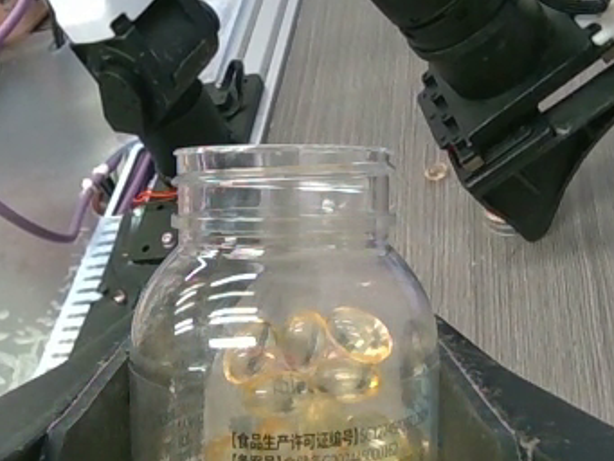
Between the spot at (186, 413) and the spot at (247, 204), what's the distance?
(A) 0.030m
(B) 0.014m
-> A
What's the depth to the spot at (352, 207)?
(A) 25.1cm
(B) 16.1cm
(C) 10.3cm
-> C
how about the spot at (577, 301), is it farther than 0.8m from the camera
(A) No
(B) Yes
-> A
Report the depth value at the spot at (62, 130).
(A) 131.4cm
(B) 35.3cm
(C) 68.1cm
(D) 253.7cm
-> C
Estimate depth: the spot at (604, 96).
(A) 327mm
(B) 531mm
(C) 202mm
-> A
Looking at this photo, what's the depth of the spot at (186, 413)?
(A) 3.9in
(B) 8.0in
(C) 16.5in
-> A
